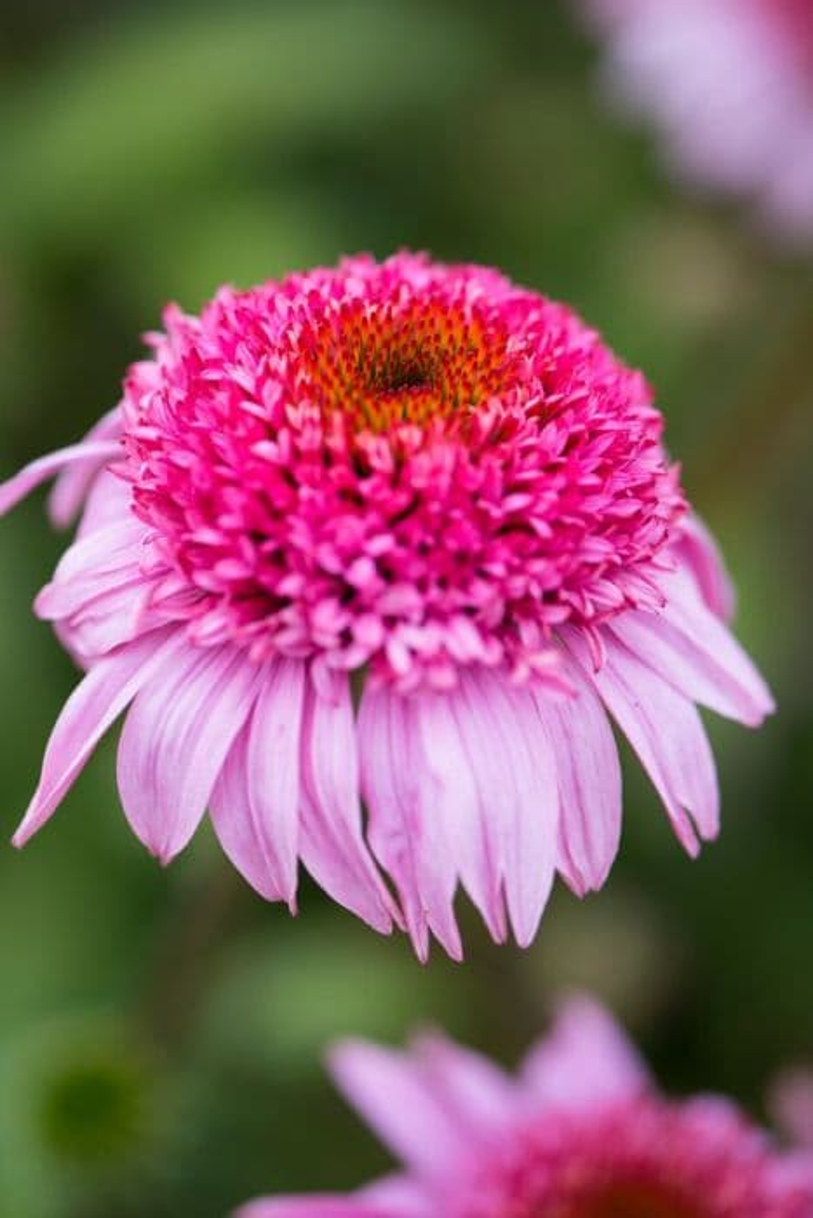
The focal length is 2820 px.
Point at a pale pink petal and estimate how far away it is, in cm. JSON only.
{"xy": [512, 792], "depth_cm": 26.4}
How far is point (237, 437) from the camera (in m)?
0.272
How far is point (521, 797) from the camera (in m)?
0.264
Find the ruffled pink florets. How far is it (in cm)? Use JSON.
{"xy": [396, 468], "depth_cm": 27.1}
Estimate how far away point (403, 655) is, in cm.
26.5
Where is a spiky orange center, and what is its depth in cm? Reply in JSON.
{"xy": [404, 362], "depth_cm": 28.6}
